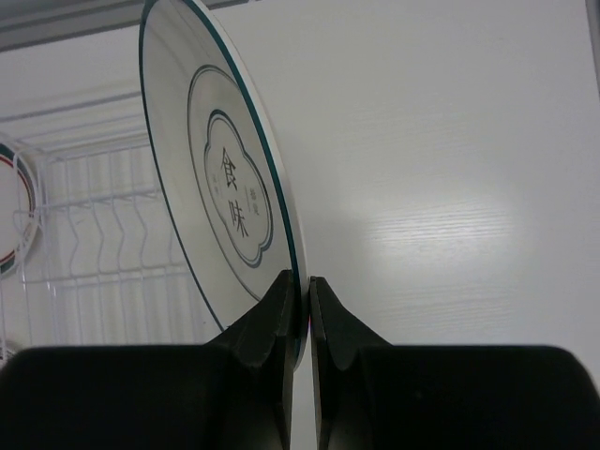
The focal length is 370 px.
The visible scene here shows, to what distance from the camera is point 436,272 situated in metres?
0.427

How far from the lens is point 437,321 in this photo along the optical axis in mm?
425

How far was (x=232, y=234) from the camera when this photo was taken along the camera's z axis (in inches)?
8.56

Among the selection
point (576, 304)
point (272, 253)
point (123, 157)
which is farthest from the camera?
point (123, 157)

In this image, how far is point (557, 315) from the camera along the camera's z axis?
40.8 cm

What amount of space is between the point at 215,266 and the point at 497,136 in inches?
14.00

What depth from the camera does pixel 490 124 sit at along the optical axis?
1.389 feet

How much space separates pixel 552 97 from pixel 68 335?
2.196 ft

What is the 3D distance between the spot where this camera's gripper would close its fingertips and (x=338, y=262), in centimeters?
29.6

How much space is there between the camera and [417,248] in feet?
1.411

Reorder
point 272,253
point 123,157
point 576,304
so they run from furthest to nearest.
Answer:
point 123,157, point 576,304, point 272,253

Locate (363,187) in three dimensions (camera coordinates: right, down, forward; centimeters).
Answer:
(6.7, -5.0, 44.0)

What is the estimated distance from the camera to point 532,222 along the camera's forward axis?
414 millimetres

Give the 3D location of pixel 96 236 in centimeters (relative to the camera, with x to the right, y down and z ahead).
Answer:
(-28.0, 0.9, 48.6)

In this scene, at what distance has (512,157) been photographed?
41.9 cm

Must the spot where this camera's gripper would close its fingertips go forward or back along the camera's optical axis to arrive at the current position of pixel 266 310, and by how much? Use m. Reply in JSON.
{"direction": "back", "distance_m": 0.047}

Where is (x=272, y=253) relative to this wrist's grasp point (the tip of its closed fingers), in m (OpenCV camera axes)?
(-0.015, -0.009, 0.038)

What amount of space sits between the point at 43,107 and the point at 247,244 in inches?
18.74

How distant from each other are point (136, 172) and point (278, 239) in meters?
0.379

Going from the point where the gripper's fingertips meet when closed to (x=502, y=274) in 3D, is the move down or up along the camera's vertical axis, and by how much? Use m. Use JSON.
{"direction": "down", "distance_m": 0.029}

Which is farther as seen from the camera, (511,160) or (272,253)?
(511,160)

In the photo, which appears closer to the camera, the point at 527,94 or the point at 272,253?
the point at 272,253

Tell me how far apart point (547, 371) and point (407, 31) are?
0.488 meters

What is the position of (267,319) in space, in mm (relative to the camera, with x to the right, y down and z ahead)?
(-10, 23, 96)

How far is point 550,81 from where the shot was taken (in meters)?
0.416

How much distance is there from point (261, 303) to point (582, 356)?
0.450 metres
